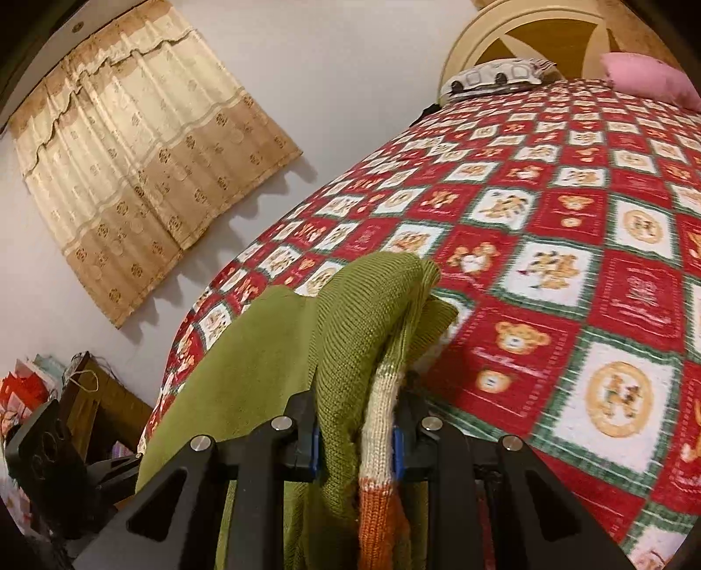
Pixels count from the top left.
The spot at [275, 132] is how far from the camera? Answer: I'd say 133.6 centimeters.
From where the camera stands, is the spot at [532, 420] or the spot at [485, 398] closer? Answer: It looks like the spot at [532, 420] is nearer.
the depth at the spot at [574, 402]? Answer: 11.3 centimeters.
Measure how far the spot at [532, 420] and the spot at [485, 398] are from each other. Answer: Roughly 3.7 centimeters.
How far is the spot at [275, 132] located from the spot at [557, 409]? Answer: Around 173.2 centimeters.
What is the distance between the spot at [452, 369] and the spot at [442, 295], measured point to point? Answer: Roughly 8.3 centimeters.
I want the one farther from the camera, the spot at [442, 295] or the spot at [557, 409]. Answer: It would be the spot at [442, 295].
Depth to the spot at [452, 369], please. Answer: It's roughly 18.5 centimeters from the lens.
